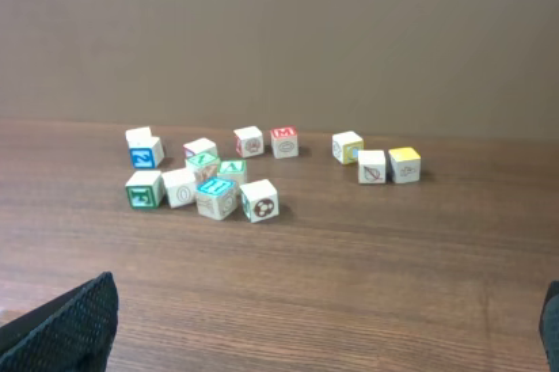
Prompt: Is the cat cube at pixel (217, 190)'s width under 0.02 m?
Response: no

